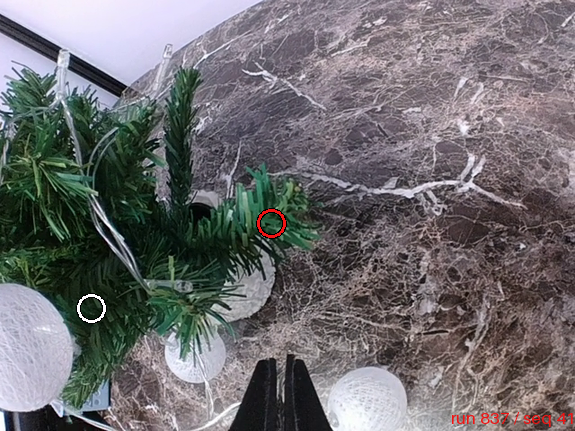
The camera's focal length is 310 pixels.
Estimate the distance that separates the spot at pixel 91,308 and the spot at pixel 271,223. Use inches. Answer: ~3.8 inches.
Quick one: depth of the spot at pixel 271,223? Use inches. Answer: ~5.1 inches.
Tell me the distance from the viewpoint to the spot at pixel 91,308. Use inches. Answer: ~4.9 inches.
